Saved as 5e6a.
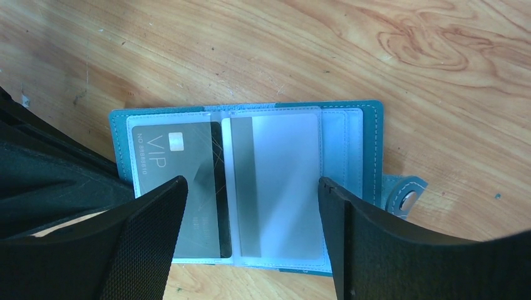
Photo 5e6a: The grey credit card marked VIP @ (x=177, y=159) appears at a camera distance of 0.160 meters.
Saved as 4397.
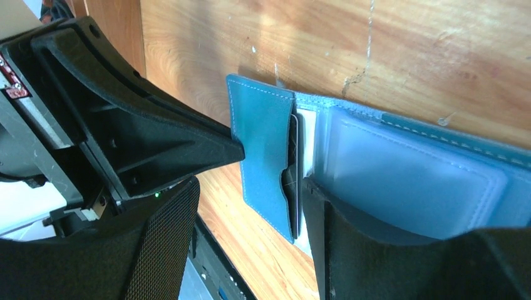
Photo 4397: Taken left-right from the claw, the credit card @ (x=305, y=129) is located 0.027 meters right.
